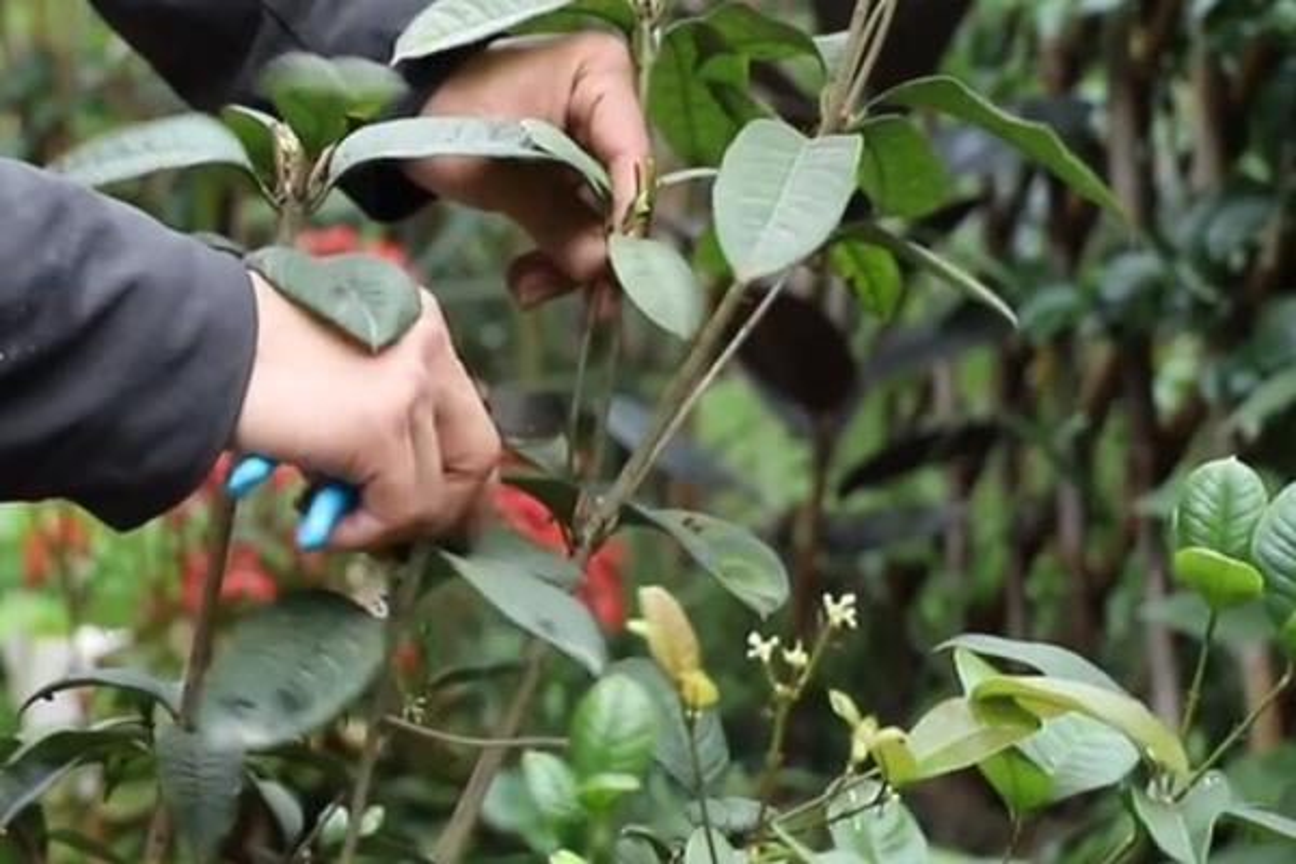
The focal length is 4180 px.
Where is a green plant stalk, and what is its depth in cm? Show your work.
Location: (783, 726)
Edge pixels: (757, 832), (826, 625)
Apparent span = √((826 − 757)² + (832 − 625)²) = 218 px
Actual span ≈ 8.1 cm
Depth = focal length × actual span / apparent span = 4180 × 8.1 / 218 = 155.3 cm
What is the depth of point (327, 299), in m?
1.59
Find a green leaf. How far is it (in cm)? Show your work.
Location: (1003, 130)
Edge pixels: (906, 83), (1122, 212)
Apparent span = √((1122 − 906)² + (212 − 83)²) = 252 px
Actual span ≈ 10.5 cm
Depth = focal length × actual span / apparent span = 4180 × 10.5 / 252 = 174.2 cm
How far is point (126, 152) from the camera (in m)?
1.71
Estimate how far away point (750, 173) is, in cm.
163.0
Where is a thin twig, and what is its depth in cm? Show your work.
Location: (474, 739)
Edge pixels: (383, 722), (564, 748)
Apparent span = √((564 − 383)² + (748 − 722)²) = 183 px
Actual span ≈ 7.4 cm
Depth = focal length × actual span / apparent span = 4180 × 7.4 / 183 = 169.0 cm
